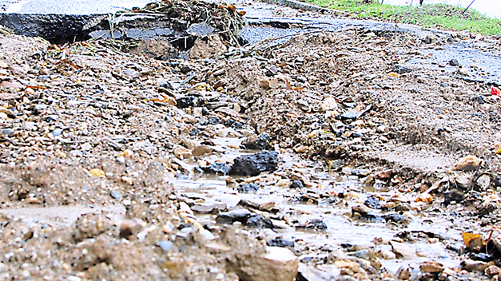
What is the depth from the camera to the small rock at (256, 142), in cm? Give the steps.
Edges: (241, 142), (270, 141)
Physical size parallel to the image plane ≈ 16.2 cm
Apparent size = sqrt((270 - 241)^2 + (142 - 141)^2) = 29 px
Focal length ≈ 640 px
Depth = focal length * physical size / apparent size = 640 * 16.2 / 29 = 357.5 cm
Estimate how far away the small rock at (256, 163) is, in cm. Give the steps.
Edges: (230, 168), (277, 161)
Physical size parallel to the image plane ≈ 23.6 cm
Apparent size = sqrt((277 - 230)^2 + (168 - 161)^2) = 48 px
Depth = focal length * physical size / apparent size = 640 * 23.6 / 48 = 314.7 cm
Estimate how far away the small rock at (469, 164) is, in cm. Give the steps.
Edges: (451, 168), (483, 161)
Physical size parallel to the image plane ≈ 14.9 cm
Apparent size = sqrt((483 - 451)^2 + (168 - 161)^2) = 33 px
Depth = focal length * physical size / apparent size = 640 * 14.9 / 33 = 289.0 cm
